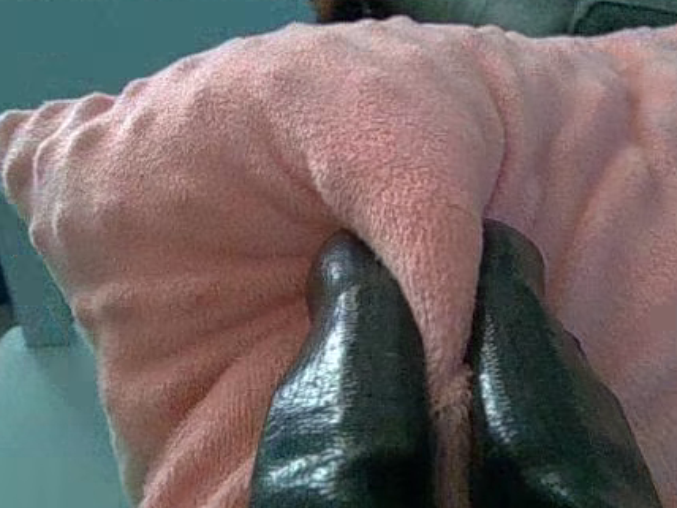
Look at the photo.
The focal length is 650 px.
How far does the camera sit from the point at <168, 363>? approx. 11.3 centimeters
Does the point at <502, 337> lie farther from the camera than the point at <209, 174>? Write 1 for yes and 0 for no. 0
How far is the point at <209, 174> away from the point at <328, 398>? approx. 5.8 centimeters
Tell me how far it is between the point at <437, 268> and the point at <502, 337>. approx. 1.0 centimeters
